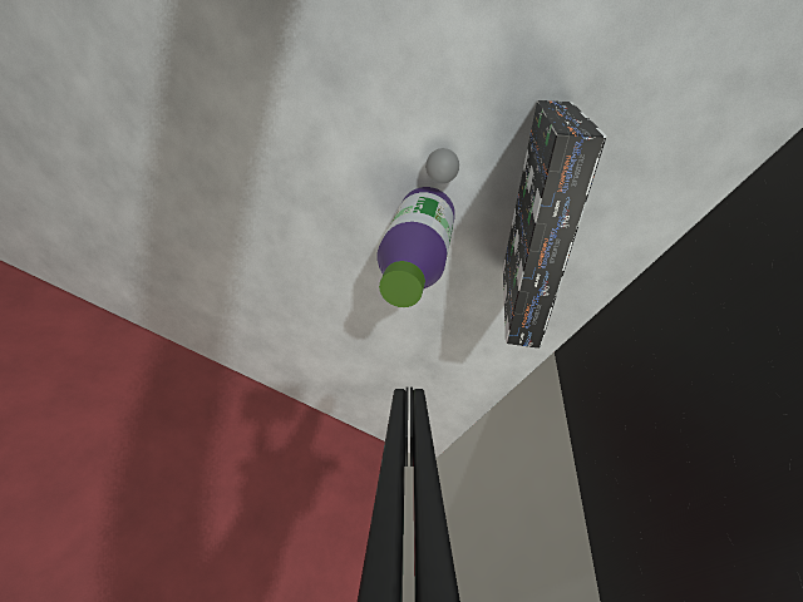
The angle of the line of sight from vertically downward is 37 deg.
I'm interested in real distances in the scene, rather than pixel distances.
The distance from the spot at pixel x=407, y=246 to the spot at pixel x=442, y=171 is 0.084 metres.
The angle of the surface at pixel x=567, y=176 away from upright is 90 deg.
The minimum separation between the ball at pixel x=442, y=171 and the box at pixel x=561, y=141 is 0.053 metres.
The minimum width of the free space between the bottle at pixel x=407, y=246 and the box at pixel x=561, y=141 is 0.052 metres.
